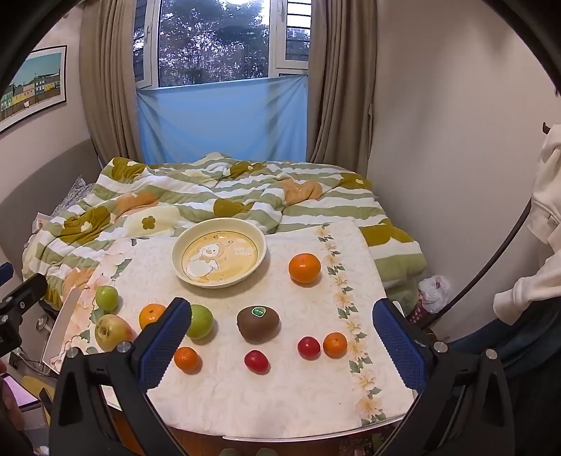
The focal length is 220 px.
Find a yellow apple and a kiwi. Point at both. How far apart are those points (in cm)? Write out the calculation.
Yellow apple: pixel (112, 331), depth ≈ 23.2 cm
Kiwi: pixel (257, 324), depth ≈ 29.1 cm
Difference in the image plane ≈ 22.7 cm
Depth difference = 29.1 - 23.2 = 5.9 cm
Total distance = sqrt(difference in the image plane^2 + depth difference^2) = sqrt(22.7^2 + 5.9^2) = 23.5 cm
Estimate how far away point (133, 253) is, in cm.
44.0
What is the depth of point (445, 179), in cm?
65.0
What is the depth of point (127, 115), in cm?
105.4
